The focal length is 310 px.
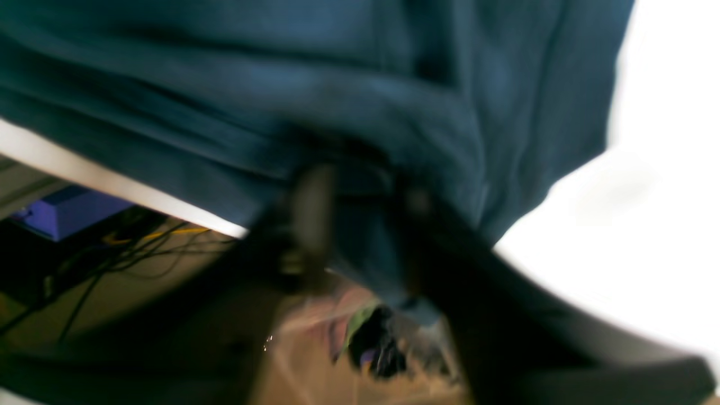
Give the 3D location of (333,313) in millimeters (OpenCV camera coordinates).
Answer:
(-64, 257, 719)

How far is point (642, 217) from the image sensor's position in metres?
0.142

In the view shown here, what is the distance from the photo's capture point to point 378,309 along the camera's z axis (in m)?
0.749

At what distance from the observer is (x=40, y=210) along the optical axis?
27.9cm

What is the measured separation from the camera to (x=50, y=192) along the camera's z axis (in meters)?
0.274

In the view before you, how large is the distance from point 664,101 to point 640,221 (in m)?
0.055

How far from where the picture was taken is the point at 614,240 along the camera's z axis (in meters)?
0.148

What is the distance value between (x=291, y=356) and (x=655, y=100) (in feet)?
2.766

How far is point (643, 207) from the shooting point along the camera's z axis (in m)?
0.140

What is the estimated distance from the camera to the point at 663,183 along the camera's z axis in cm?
13.4

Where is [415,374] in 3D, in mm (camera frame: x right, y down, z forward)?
(138, 428, 765)

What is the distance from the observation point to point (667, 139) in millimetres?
126

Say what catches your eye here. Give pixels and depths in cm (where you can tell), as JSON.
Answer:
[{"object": "t-shirt", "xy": [282, 72]}, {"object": "blue box", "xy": [68, 210], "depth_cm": 28.8}]
